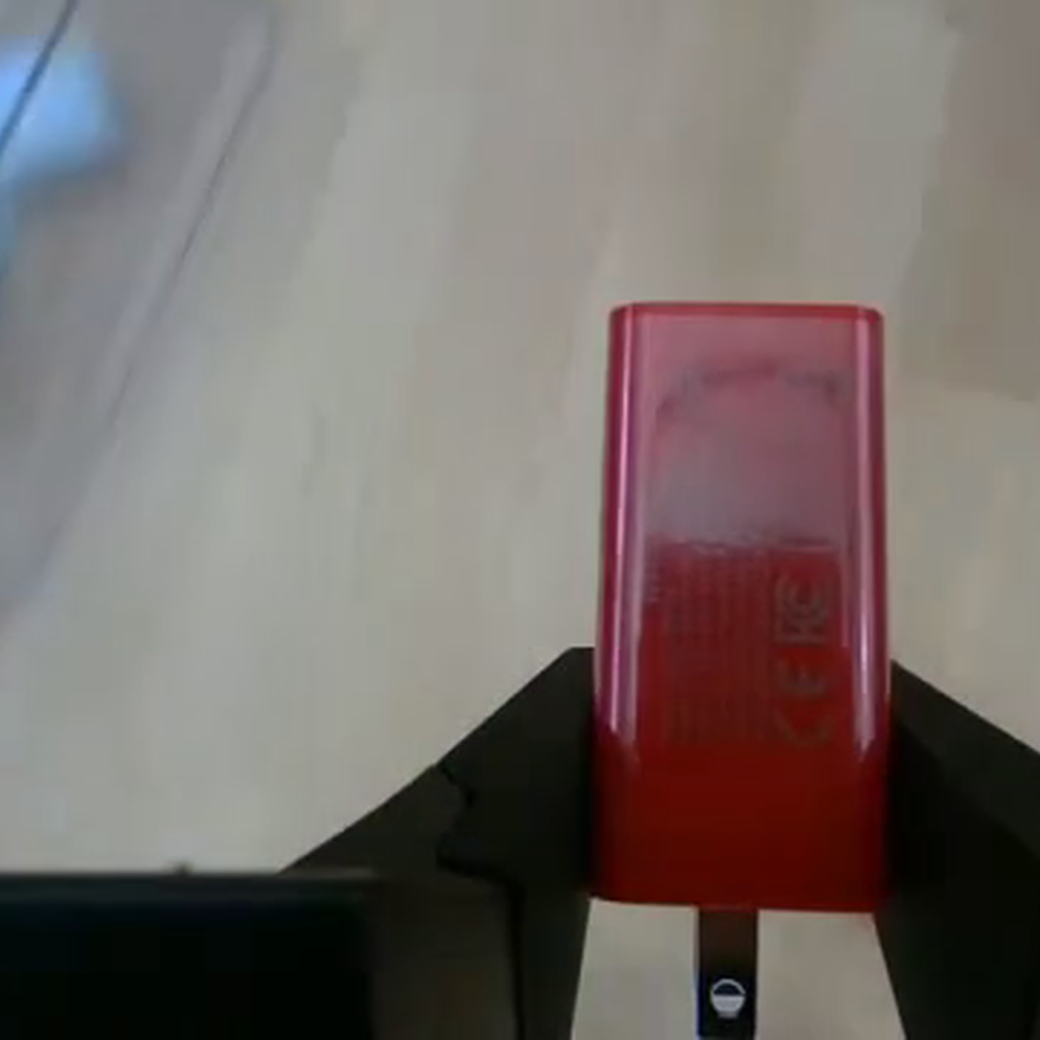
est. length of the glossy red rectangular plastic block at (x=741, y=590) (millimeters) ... 55
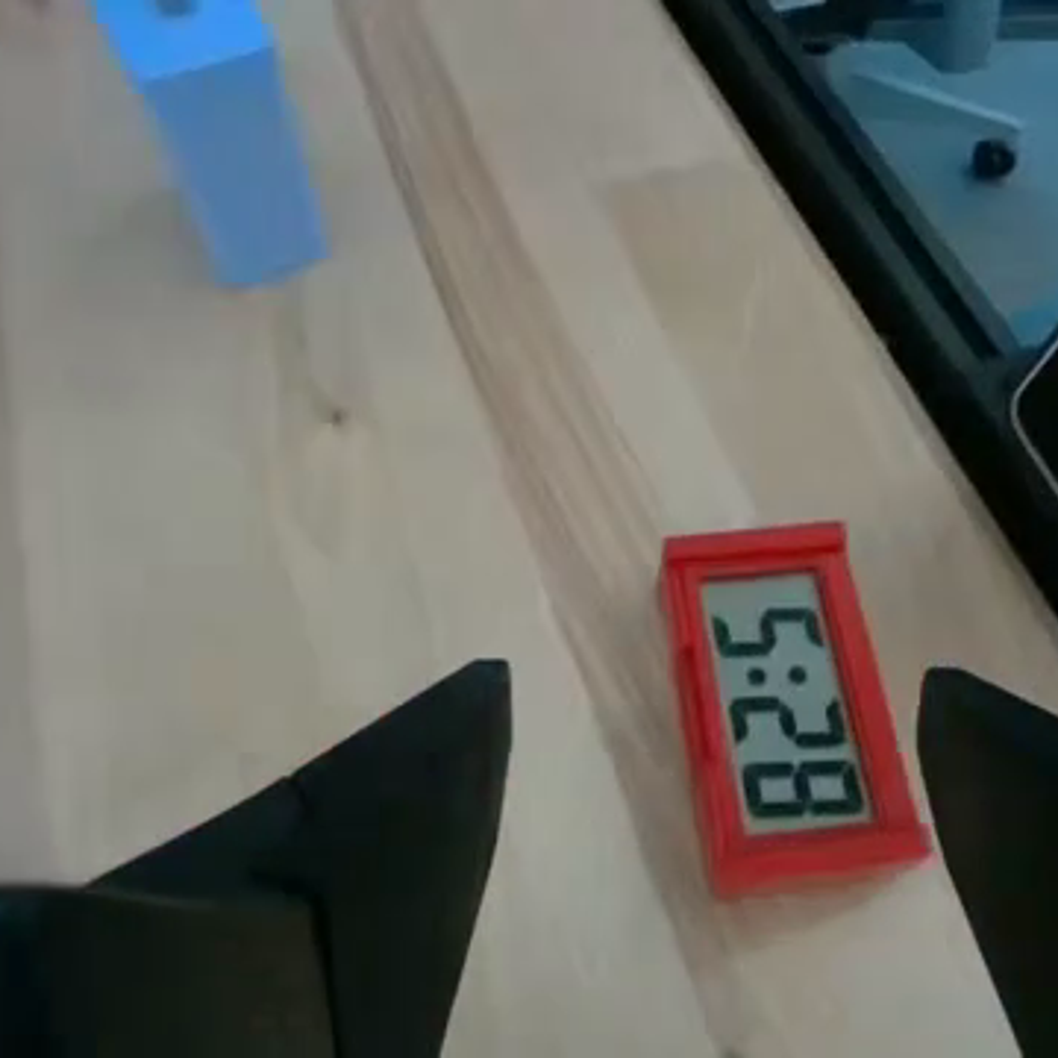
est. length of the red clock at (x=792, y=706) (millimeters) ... 62
